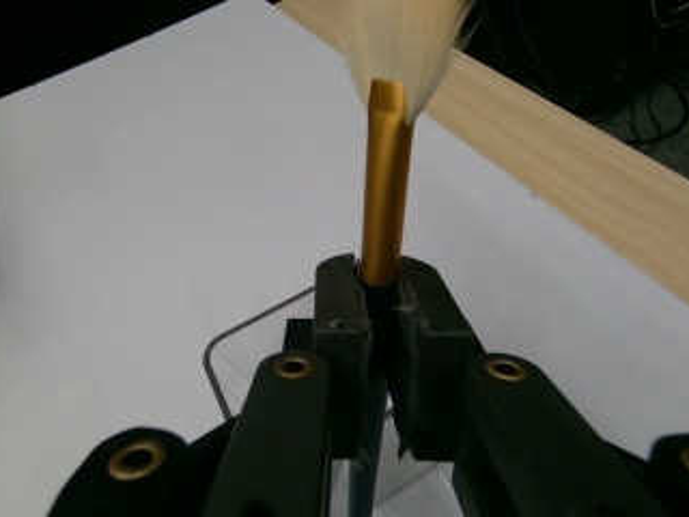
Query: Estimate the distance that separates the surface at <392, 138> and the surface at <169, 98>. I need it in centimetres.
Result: Somewhere around 38.2 cm.
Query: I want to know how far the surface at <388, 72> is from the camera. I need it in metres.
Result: Depth: 0.079 m.
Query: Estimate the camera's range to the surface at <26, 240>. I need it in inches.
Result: 12.7 in or so.
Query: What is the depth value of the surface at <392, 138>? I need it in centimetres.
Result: It's about 8.3 cm away.
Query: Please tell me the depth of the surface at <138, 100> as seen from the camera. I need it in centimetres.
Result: Close to 40.9 cm.
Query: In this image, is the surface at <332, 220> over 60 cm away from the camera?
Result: no
